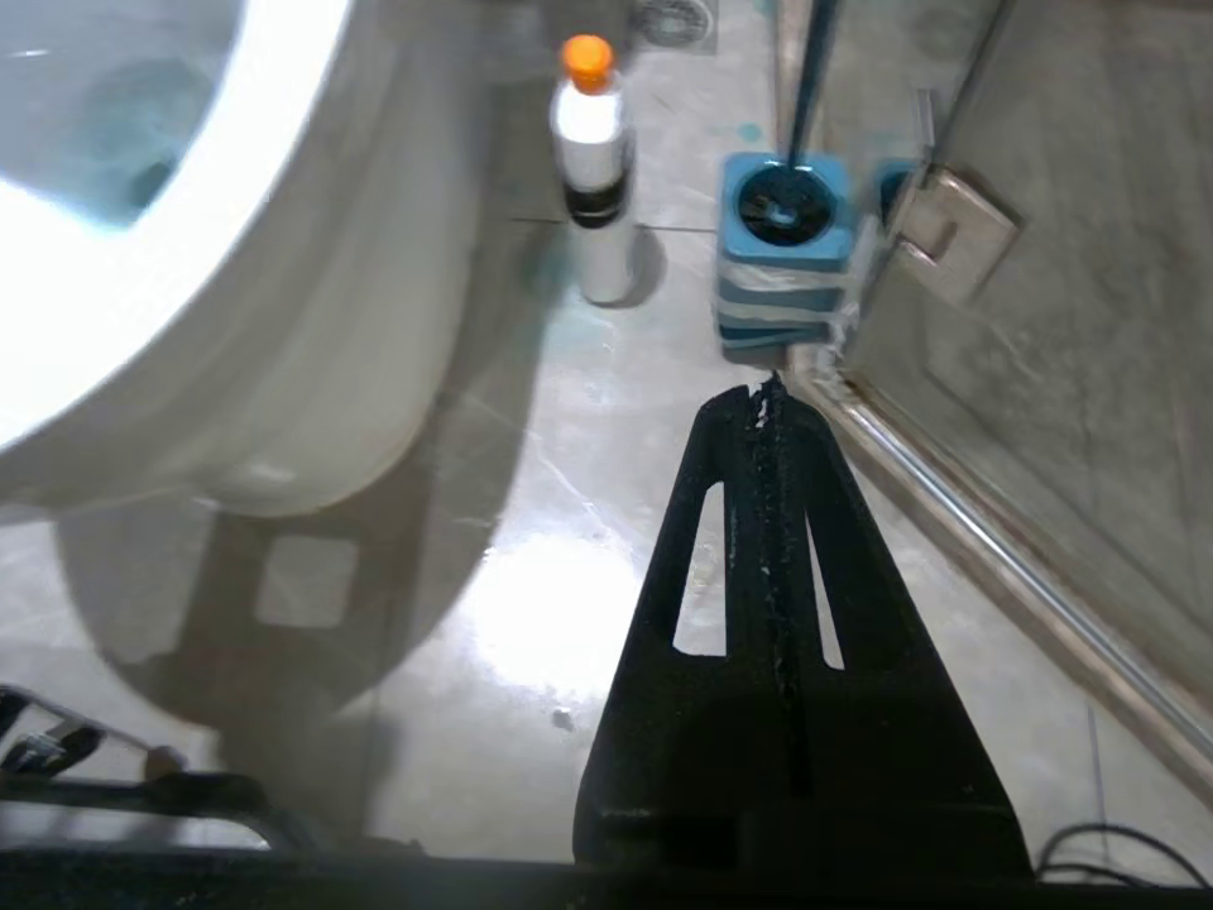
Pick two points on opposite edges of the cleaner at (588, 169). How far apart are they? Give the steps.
Real size ≈ 5.4 cm
Edge pixels: (561, 174), (631, 163)
Apparent size = √((631 − 561)² + (174 − 163)²) = 71 px
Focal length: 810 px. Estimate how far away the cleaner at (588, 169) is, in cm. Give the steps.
Distance from the camera = focal length × real size / apparent size = 810 × 5.4 / 71 = 61.6 cm
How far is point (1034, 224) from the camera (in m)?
0.420
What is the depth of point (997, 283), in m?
0.469
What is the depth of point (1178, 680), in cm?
62.6
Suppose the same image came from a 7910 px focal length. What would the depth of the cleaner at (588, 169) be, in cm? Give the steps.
Distance from the camera = focal length × real size / apparent size = 7910 × 5.4 / 71 = 601.6 cm
